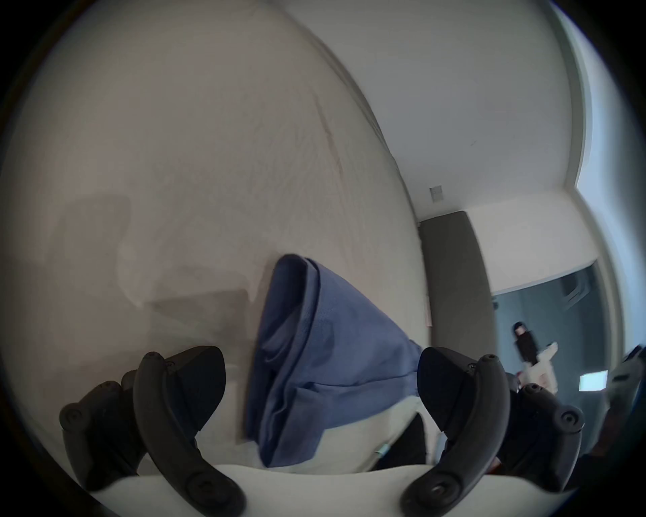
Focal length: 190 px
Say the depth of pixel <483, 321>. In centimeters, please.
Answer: Around 94.6 cm.
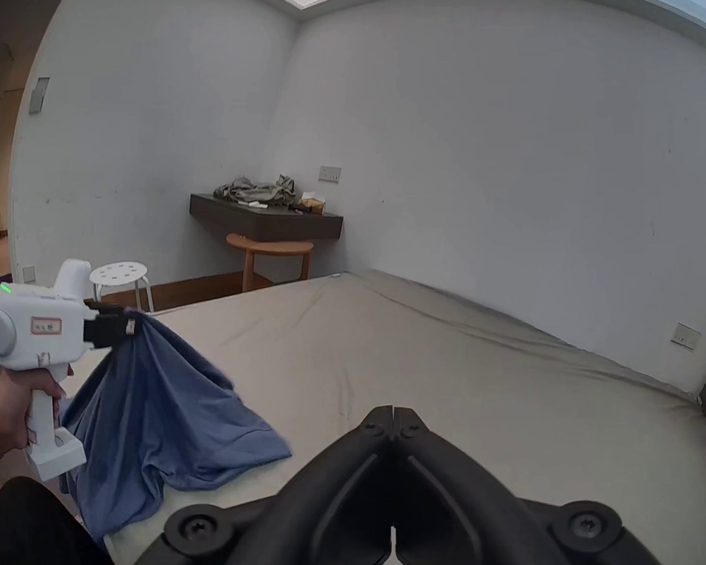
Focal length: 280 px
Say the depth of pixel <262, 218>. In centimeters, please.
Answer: Around 129.2 cm.
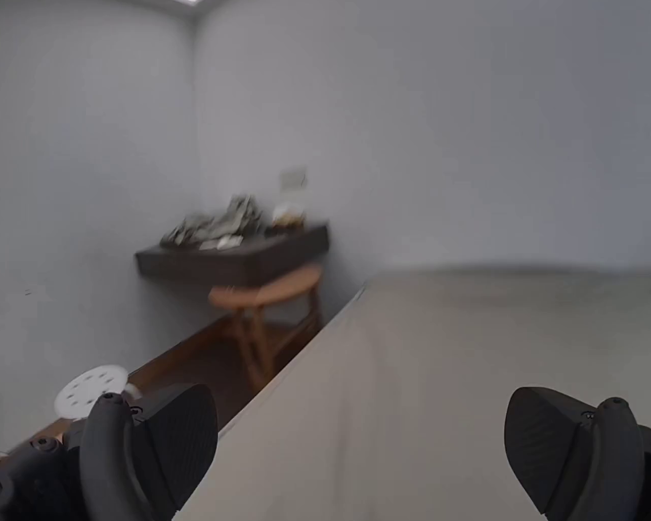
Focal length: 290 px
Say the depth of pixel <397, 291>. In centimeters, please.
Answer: Around 115.3 cm.
